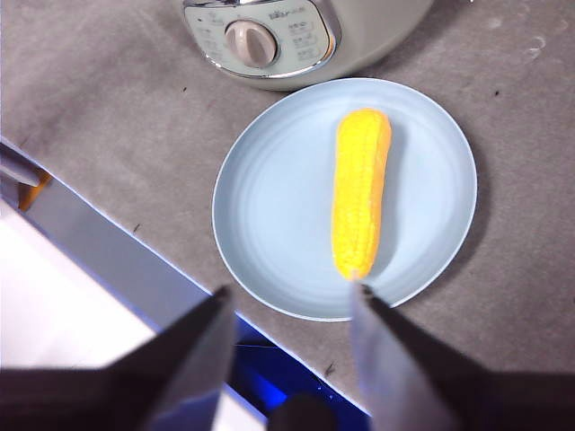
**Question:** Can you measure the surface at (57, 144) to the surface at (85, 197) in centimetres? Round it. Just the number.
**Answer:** 9

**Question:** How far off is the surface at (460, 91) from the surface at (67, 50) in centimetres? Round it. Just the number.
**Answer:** 48

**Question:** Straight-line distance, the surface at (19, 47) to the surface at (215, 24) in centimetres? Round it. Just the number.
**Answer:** 42

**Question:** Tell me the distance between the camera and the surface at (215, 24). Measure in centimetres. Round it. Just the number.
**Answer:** 31

